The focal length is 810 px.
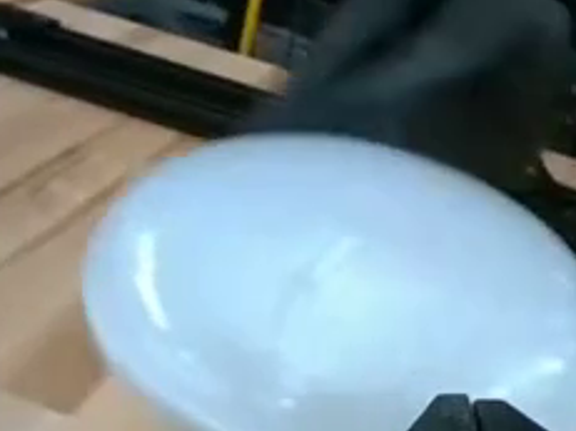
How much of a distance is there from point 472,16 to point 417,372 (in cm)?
10.0

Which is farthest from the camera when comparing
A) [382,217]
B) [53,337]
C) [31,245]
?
[31,245]

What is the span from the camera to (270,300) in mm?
135

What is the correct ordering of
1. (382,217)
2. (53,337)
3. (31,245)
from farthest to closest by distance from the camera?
(31,245)
(53,337)
(382,217)

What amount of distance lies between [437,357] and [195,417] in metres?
0.040

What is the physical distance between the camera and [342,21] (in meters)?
0.205

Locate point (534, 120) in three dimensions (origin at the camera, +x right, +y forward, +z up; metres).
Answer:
(0.063, 0.203, 0.024)

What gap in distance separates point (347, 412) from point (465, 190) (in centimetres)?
5.8

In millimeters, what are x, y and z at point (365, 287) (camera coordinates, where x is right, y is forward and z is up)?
(14, 138, -13)

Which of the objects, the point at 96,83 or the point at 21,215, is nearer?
the point at 21,215

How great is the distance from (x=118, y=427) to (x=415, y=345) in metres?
0.223

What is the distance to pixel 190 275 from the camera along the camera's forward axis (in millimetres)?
137

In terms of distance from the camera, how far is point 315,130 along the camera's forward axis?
0.633 feet

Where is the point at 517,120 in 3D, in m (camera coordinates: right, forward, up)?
(0.058, 0.203, 0.024)

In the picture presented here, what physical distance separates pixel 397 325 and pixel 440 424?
0.043m

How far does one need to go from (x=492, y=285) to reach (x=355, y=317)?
0.091 ft

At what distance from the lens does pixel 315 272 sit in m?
0.139

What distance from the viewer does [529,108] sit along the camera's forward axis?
0.654 ft

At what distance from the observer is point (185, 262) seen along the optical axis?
0.138m

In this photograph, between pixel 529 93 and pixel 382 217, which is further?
pixel 529 93

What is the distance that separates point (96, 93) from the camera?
1.960 ft

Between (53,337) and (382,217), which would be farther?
(53,337)

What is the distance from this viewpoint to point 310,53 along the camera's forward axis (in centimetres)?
20.3
